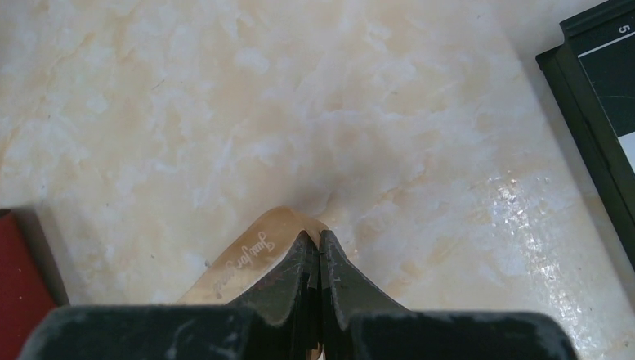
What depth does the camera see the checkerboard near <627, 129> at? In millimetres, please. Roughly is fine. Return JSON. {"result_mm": 131}
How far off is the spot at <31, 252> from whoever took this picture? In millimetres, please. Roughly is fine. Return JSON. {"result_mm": 261}
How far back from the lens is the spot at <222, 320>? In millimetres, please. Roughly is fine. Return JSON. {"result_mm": 33}
